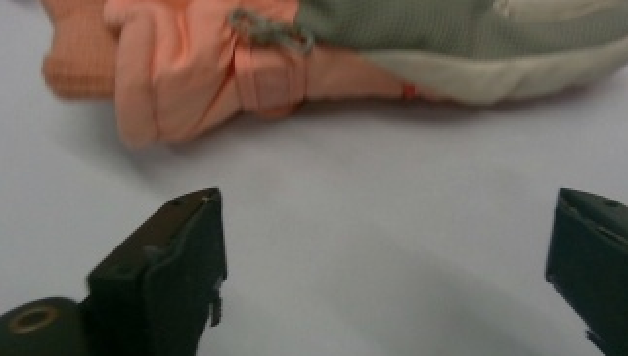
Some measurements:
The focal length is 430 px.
<question>Along the viewing direction, how far away is the surface at [16, 239], in centimetres?</question>
<answer>15.9</answer>
<question>Which has the larger depth value, the surface at [627, 315] or the surface at [413, 79]?</question>
<answer>surface at [413, 79]</answer>
<question>How long would a straight line from the surface at [141, 155] to the surface at [59, 343] be, in centimetres?</question>
<answer>12.0</answer>
